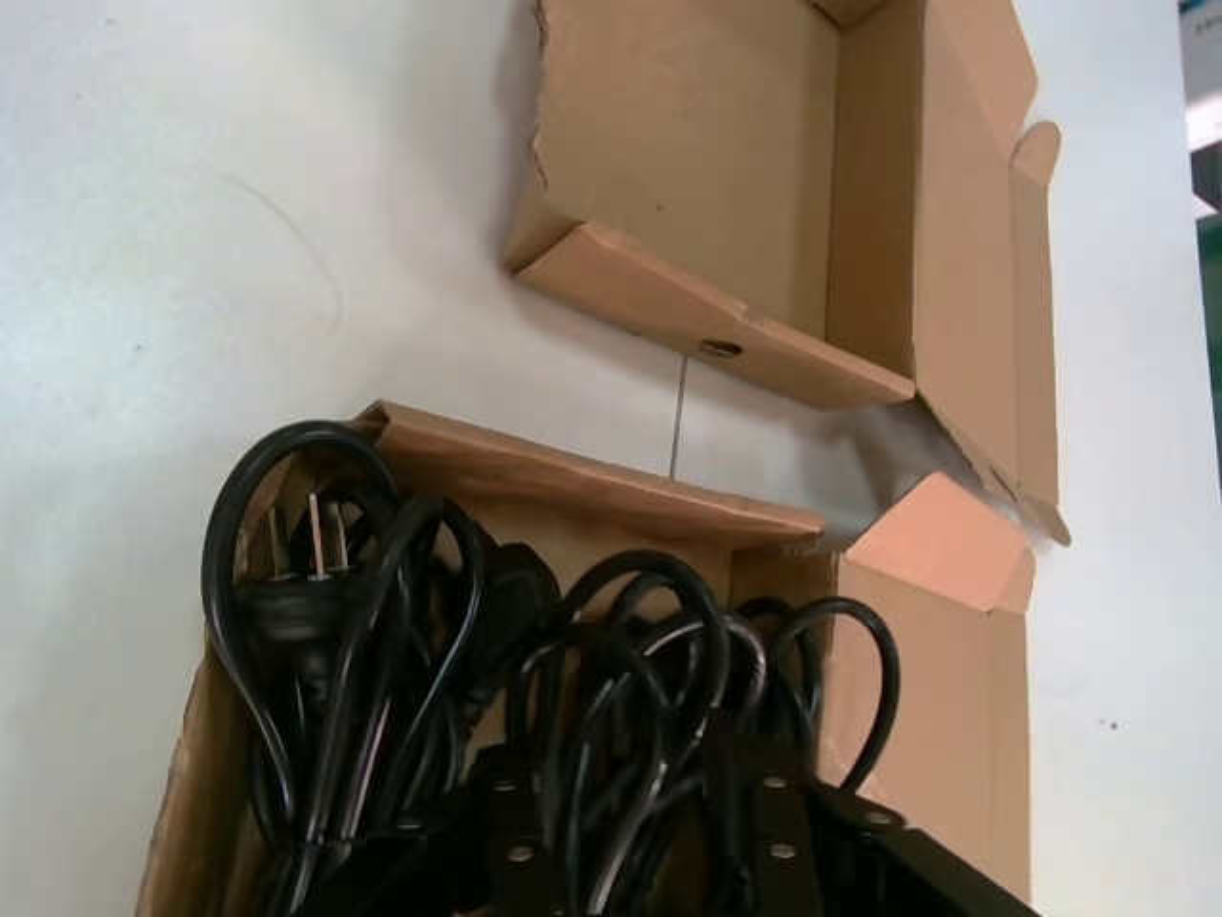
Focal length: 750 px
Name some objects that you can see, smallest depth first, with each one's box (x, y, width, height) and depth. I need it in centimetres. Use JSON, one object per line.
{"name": "black power cable", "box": [200, 422, 699, 495], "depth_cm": 17.1}
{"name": "brown cardboard box", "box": [136, 403, 897, 514], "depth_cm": 34.0}
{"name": "brown cardboard box", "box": [506, 0, 561, 543], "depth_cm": 38.6}

